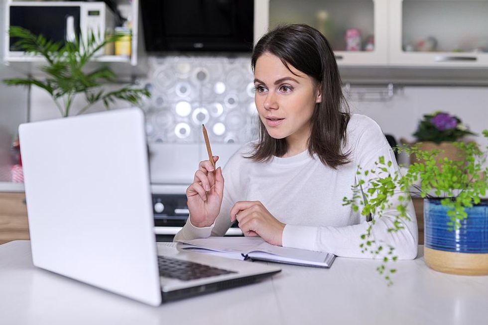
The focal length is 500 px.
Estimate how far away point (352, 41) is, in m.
2.59
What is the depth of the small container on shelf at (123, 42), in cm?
257.0
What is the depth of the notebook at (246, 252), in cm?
98.5
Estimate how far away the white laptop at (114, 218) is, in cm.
66.3
